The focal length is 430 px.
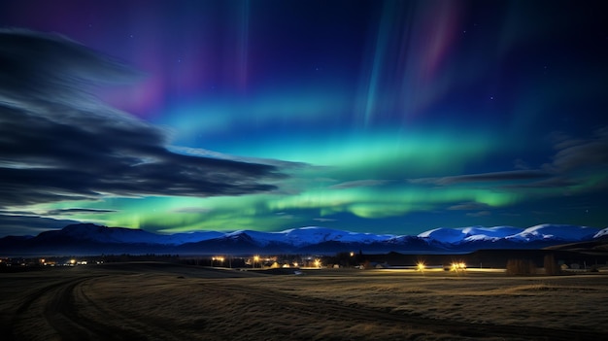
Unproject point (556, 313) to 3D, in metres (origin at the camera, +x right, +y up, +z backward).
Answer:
(20.18, -11.43, -34.44)

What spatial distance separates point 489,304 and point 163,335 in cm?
2916

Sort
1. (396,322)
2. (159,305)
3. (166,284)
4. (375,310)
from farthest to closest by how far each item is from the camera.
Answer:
(166,284) > (159,305) > (375,310) > (396,322)

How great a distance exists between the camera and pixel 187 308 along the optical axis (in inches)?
1902

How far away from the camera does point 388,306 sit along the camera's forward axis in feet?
138

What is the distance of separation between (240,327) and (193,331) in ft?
12.7

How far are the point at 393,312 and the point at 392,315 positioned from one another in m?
1.47

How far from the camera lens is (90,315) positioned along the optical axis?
43.8 meters

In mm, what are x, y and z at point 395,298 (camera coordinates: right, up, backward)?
(10083, -14084, -47250)

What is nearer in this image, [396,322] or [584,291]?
[396,322]

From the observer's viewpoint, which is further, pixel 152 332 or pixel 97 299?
pixel 97 299

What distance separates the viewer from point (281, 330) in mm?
34031

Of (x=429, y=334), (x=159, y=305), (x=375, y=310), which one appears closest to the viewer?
(x=429, y=334)

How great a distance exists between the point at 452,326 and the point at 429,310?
732cm

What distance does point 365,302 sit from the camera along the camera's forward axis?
45.2 metres

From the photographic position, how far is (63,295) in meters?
63.8

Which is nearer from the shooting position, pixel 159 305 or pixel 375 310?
pixel 375 310

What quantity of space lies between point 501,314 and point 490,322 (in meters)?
3.42

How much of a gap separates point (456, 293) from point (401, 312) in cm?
1332

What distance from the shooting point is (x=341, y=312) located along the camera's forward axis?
40125 millimetres

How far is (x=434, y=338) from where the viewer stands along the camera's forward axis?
91.5 ft

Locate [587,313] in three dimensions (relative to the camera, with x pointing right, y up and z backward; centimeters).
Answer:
(2209, -1114, -3356)

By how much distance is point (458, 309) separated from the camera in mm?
38406
